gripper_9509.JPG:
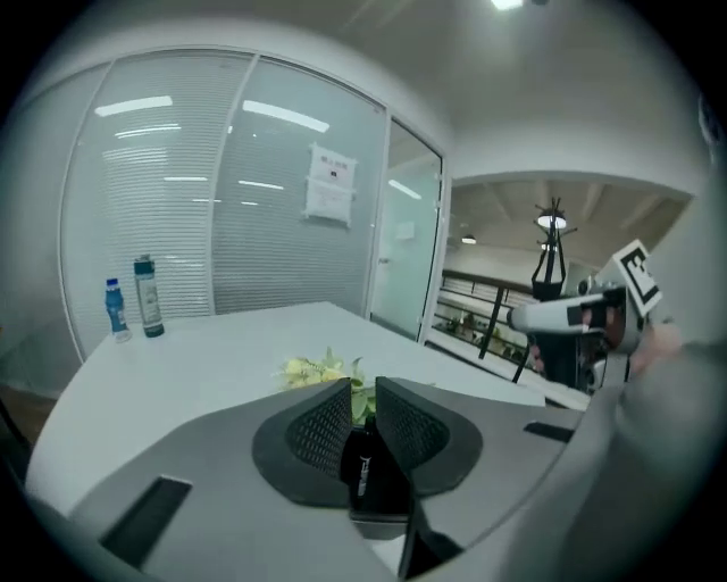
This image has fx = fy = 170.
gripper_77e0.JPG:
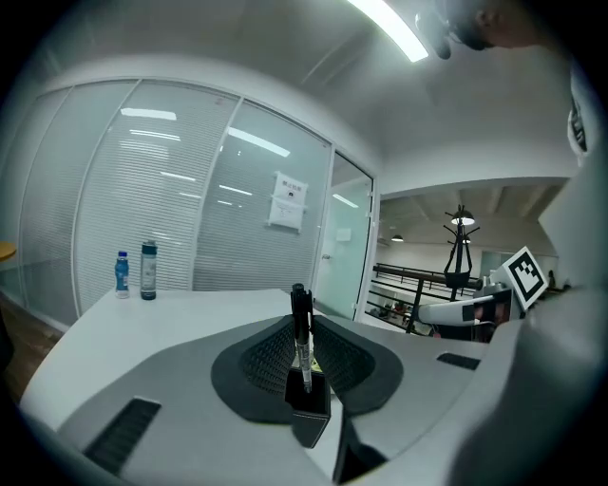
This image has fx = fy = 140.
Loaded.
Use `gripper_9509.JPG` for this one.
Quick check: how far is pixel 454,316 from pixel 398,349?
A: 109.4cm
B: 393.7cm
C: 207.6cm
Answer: C: 207.6cm
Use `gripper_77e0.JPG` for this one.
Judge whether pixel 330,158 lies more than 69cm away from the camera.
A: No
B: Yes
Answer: B: Yes
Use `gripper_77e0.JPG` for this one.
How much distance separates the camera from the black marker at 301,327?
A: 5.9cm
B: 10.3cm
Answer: B: 10.3cm
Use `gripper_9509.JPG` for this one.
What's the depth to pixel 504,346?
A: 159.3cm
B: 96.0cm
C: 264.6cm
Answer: A: 159.3cm
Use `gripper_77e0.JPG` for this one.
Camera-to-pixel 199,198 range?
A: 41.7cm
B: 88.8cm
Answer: B: 88.8cm
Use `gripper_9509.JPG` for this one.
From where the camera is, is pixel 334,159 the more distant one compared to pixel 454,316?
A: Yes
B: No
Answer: B: No
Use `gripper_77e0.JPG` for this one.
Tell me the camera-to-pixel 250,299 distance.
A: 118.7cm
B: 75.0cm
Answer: B: 75.0cm
